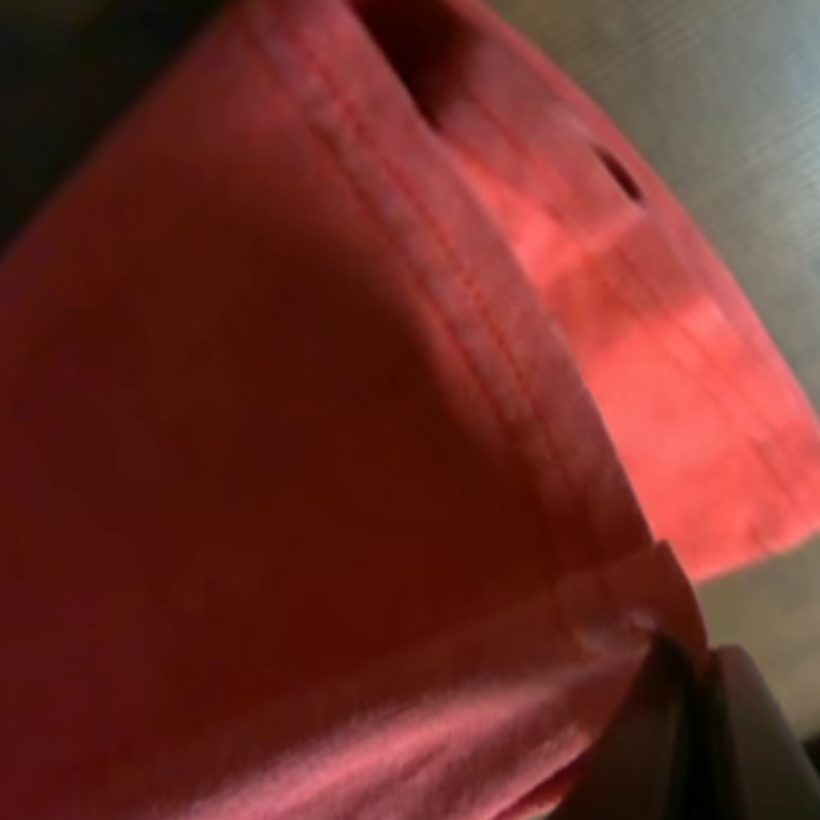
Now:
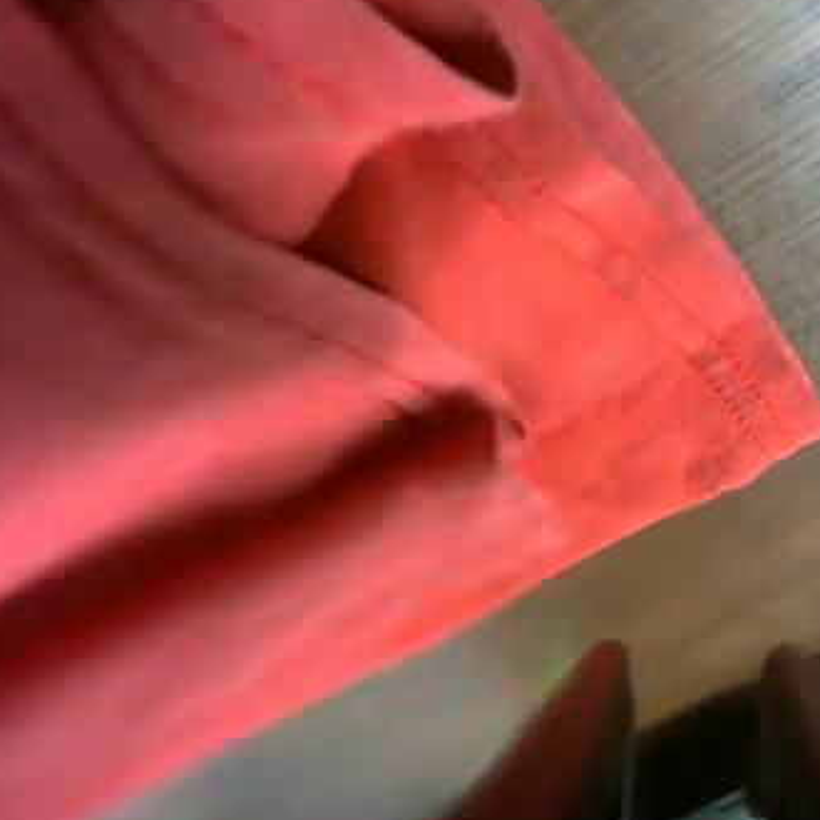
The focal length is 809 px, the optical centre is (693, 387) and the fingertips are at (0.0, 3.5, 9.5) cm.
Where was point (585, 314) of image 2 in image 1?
[685, 409]
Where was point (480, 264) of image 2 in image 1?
[624, 367]
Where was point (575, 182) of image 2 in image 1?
[689, 314]
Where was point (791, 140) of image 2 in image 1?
out of view
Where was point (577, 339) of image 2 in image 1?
[678, 427]
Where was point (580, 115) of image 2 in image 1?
[696, 269]
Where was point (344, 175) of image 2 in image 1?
[546, 292]
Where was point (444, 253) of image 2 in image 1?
[602, 360]
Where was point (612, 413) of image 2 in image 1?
[694, 484]
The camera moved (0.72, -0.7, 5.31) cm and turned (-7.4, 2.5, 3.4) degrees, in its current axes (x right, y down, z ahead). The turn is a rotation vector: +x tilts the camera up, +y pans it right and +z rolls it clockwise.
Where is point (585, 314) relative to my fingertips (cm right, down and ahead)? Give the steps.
Same point in image 1: (685, 409)
Lens distortion: small
Without the rotation = (685, 409) rotated by (7.4, -2.5, -3.4) degrees = (648, 306)
Shift in x = 648 − 585 = 63 px
Pixels from centre = 648 − 693 = -45 px
Depth = (focal length × move right − pixels from centre × move ahead) ÷ shift = (809 × 0.72 − (-45) × 5.31) ÷ 63 = (582.48 − (-238.95)) ÷ 63 = 821.43 ÷ 63 = 13.0 cm
Right of the camera = (x − centre x) × depth ÷ focal length = (585 − 693) × 13.0 ÷ 809 = -1.7 cm
Down from the camera = (y − centre y) × depth ÷ focal length = (314 − 387) × 13.0 ÷ 809 = -1.2 cm
From the fingertips = (right, down, depth) − fingertips = (-1.7, -1.2, 13.0) − (0.0, 3.5, 9.5) = (-1.7, -4.7, 3.5) cm
Between the fingers? no
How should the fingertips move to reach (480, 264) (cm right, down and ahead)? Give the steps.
Same point in image 1: (624, 367)
Lens distortion: small
Without the rotation = (624, 367) rotated by (7.4, -2.5, -3.4) degrees = (583, 267)
Shift in x = 583 − 480 = 103 px
Pixels from centre = 583 − 693 = -110 px
Depth = (focal length × move right − pixels from centre × move ahead) ÷ shift = (809 × 0.72 − (-110) × 5.31) ÷ 103 = (582.48 − (-584.1)) ÷ 103 = 1166.58 ÷ 103 = 11.3 cm
Right of the camera = (x − centre x) × depth ÷ focal length = (480 − 693) × 11.3 ÷ 809 = -3.0 cm
Down from the camera = (y − centre y) × depth ÷ focal length = (264 − 387) × 11.3 ÷ 809 = -1.7 cm
From the fingertips = (right, down, depth) − fingertips = (-3.0, -1.7, 11.3) − (0.0, 3.5, 9.5) = (-3.0, -5.2, 1.8) cm
Between the fingers? no
